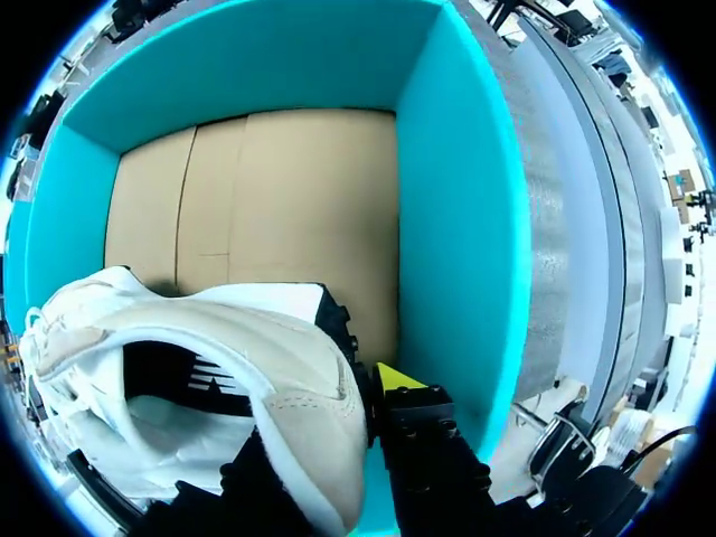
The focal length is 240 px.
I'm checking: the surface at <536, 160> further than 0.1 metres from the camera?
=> yes
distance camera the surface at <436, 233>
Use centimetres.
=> 12.3 centimetres
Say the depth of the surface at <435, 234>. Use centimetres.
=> 12.4 centimetres
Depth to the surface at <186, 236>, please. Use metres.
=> 0.177 metres
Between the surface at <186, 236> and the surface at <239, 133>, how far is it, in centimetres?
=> 11.1 centimetres
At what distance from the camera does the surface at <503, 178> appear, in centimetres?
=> 6.4 centimetres
